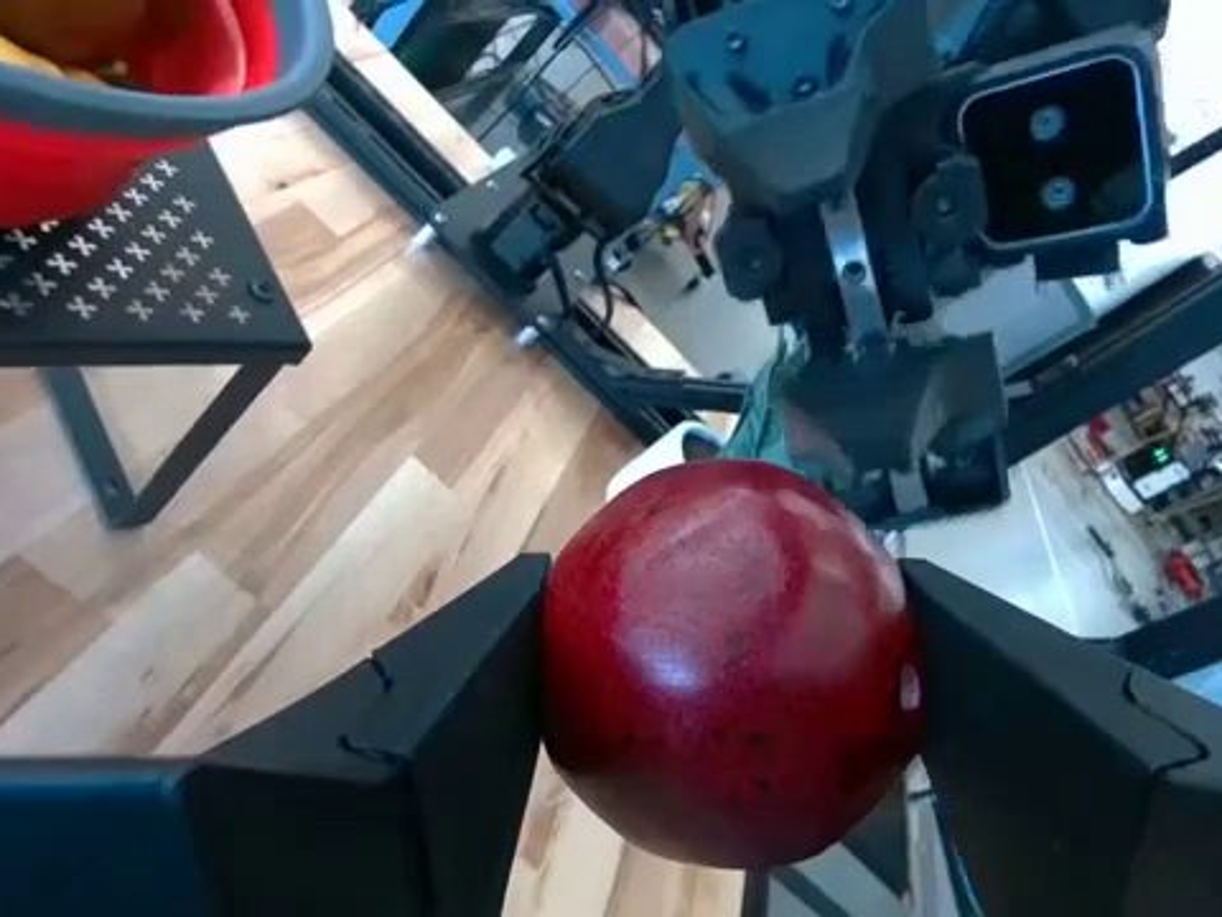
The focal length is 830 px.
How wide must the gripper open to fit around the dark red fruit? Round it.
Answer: Around 4 cm, I'd say.
